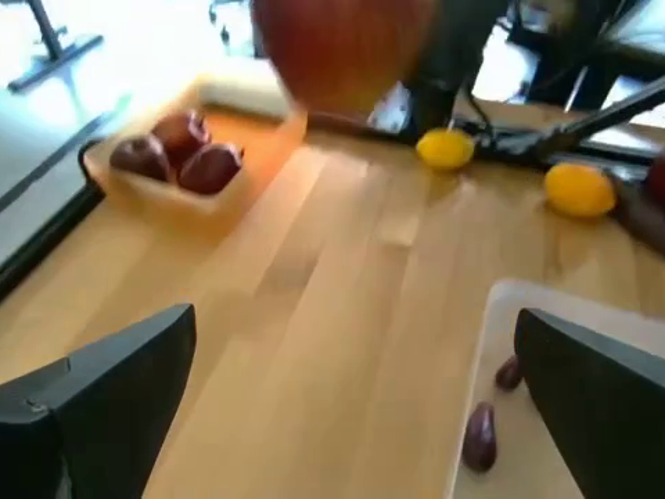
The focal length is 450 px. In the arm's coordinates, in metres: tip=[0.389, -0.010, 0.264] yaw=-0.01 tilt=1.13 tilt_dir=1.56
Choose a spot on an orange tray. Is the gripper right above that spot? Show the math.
Orange tray: at (225, 187)
Spot straight below the gripper: below the picture
Offset right in the picture ~ -0.100 m
Offset up in the picture ~ 0.317 m
Picture right, in the arm's axes = (cos(yaw), sin(yaw)) = (cos(-0.01), sin(-0.01)) = (1.000, -0.010)
Picture up, in the arm's axes = (-sin(yaw), cos(yaw)) = (0.010, 1.000)
Move = offset right * picture right + offset up * picture up = -0.100 * (1.000, -0.010) + 0.317 * (0.010, 1.000) = (-0.097, 0.318) m
Target = tip + move = (0.389, -0.010) + (-0.097, 0.318) = (0.292, 0.308) m
Length of the move = sqrt((-0.097)**2 + 0.318**2) = 0.332 m
Lined up (within 0.02 m)? 0.332 >= 0.02, so no
